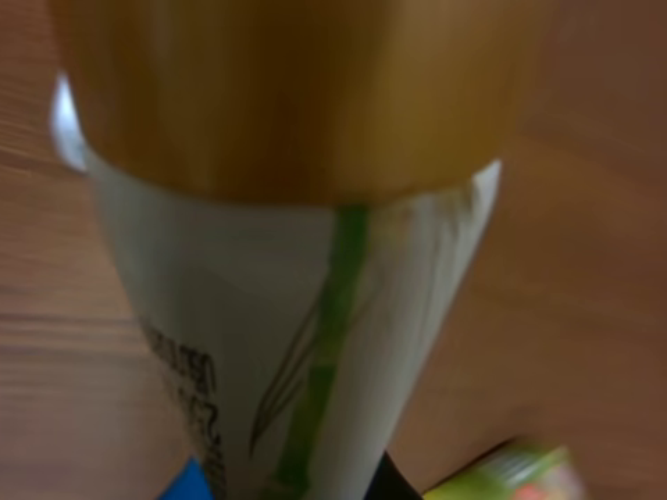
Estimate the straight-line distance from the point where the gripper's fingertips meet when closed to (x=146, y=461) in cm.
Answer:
24.5

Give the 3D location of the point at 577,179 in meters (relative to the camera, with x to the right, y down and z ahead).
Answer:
(0.241, -0.070, 0.473)

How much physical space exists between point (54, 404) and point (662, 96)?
608 millimetres

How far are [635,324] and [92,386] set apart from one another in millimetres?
475

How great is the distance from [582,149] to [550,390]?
0.793 feet

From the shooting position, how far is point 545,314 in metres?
0.420

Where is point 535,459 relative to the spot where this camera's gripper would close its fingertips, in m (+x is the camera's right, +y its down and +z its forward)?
(0.157, 0.120, 0.252)

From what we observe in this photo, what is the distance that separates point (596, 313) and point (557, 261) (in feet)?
0.193

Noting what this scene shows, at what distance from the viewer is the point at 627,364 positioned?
43.7cm

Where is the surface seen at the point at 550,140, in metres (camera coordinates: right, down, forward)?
(0.213, -0.108, 0.466)

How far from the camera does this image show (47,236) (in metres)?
0.295

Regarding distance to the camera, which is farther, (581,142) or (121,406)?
(581,142)

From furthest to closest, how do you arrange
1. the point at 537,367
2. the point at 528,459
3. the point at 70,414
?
the point at 537,367
the point at 528,459
the point at 70,414

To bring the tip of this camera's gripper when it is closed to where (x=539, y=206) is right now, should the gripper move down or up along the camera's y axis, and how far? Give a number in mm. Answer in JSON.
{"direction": "up", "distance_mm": 76}

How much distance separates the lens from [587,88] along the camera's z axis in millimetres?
465

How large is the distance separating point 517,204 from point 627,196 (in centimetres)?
13.9

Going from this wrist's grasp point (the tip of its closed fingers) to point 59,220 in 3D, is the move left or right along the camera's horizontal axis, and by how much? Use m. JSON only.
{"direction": "left", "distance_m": 0.185}

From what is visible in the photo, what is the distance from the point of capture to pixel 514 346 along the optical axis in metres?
0.401

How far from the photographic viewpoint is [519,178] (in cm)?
44.8

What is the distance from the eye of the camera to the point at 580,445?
1.309 ft

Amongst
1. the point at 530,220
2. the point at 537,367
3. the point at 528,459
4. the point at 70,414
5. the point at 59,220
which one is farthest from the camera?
the point at 530,220

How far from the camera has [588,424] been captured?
407 millimetres

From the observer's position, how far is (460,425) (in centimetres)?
36.6

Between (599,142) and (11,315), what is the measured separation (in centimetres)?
53.9

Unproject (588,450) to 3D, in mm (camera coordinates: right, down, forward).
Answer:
(213, 169, 400)

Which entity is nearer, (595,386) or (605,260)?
(595,386)
